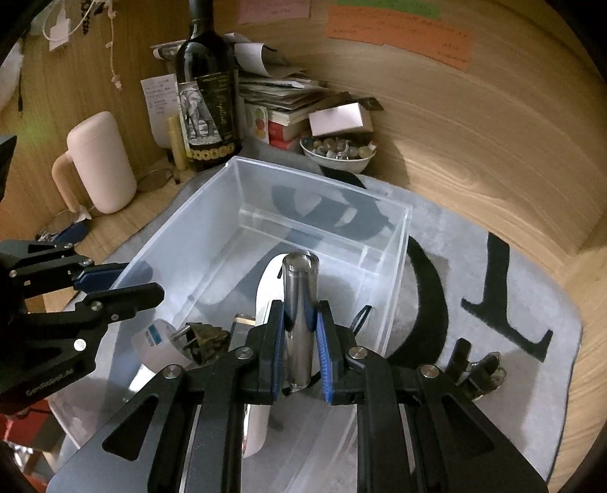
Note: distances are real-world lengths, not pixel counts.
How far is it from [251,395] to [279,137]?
1.005 feet

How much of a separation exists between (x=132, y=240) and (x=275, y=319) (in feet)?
0.785

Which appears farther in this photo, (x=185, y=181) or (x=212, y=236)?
(x=185, y=181)

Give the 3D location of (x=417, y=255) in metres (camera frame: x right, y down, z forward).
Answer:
(0.130, 0.005, 0.230)

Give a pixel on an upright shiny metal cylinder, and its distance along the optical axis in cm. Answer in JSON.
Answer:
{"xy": [299, 273], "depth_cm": 10.5}

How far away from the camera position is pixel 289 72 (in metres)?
0.277

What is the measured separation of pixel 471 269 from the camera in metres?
0.218

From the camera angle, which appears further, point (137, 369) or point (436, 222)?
point (436, 222)

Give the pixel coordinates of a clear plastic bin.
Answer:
(322,182)

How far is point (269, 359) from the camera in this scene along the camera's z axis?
7.7 cm

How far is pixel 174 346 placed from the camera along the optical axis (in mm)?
131

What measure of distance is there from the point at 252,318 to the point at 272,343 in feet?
0.295

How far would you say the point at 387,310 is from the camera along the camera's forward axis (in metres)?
0.116

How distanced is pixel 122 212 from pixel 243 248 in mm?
232

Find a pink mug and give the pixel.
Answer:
[98,163]

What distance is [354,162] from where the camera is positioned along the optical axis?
0.928 feet

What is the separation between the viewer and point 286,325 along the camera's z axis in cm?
11.2

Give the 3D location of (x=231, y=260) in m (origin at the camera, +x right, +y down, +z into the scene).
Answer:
(-0.063, 0.009, 0.220)

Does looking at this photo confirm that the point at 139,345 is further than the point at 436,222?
No

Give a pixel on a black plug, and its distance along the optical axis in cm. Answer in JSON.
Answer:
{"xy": [205, 337], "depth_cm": 14.5}

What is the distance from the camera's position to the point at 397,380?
0.067m
